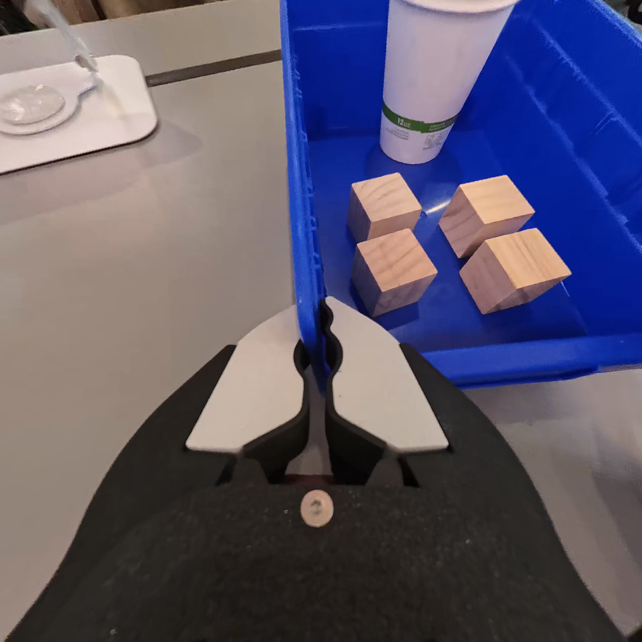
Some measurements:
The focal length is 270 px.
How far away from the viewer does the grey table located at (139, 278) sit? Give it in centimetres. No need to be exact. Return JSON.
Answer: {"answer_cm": 22}
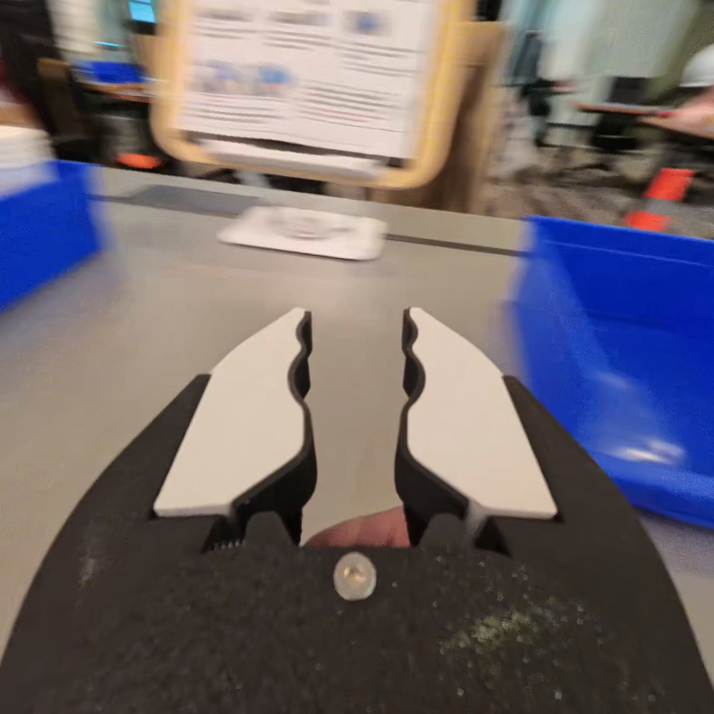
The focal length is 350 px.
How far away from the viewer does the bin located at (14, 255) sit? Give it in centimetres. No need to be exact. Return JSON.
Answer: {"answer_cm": 35}
